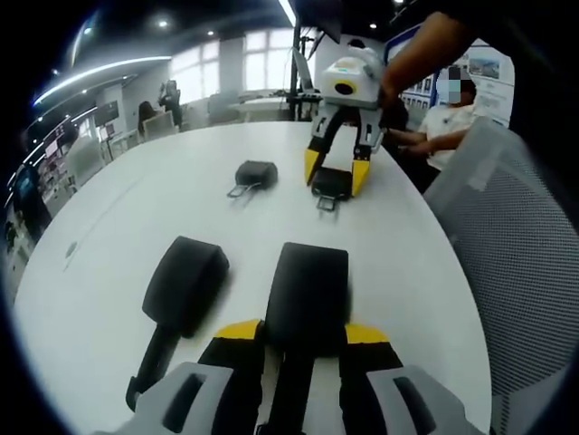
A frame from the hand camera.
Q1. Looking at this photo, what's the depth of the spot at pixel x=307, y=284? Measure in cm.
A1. Approximately 11.2 cm.

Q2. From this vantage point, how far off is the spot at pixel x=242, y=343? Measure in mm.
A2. Approximately 78 mm.

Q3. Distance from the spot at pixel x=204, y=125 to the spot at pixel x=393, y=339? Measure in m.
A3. Approximately 4.553 m.

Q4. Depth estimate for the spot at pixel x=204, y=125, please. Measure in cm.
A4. Approximately 335.3 cm.

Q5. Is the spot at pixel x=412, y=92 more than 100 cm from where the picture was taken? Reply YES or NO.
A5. YES.

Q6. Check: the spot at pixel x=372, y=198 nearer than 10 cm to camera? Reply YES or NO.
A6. NO.

